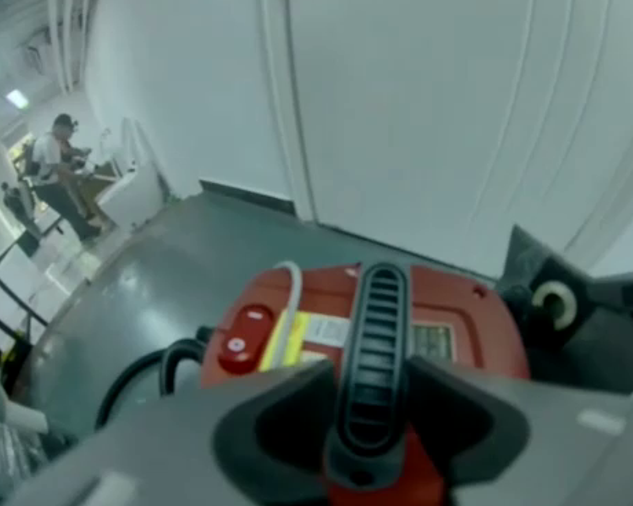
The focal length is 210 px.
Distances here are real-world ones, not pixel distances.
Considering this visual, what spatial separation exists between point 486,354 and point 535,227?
562 millimetres

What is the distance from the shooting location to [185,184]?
1.591 meters

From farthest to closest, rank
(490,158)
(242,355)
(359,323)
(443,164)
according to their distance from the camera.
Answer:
(443,164) → (490,158) → (242,355) → (359,323)

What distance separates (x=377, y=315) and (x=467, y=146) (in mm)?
510

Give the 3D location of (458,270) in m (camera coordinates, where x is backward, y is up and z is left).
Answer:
(-0.619, -0.062, -0.500)

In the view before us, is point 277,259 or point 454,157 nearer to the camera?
point 454,157

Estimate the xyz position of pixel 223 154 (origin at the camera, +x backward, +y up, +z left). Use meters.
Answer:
(-1.011, 0.494, 0.489)

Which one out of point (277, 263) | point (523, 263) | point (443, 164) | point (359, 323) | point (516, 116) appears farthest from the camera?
point (277, 263)

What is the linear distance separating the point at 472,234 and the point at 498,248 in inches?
3.87

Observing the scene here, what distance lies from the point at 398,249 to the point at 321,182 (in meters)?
0.377

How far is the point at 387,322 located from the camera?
0.323ft

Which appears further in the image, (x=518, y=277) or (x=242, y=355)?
(x=518, y=277)

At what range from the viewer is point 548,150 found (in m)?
0.249

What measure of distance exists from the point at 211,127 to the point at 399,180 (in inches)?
37.03

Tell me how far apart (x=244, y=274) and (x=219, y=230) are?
0.363m

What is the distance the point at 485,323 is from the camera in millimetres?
109

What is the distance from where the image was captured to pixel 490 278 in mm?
557

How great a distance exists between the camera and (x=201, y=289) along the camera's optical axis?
0.782 metres

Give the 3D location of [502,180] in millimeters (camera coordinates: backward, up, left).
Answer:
(-363, 187, -446)

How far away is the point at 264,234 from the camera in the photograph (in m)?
0.931

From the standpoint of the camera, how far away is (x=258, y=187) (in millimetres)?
1017

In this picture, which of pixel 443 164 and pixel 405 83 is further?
pixel 443 164

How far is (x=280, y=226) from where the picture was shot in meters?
0.947
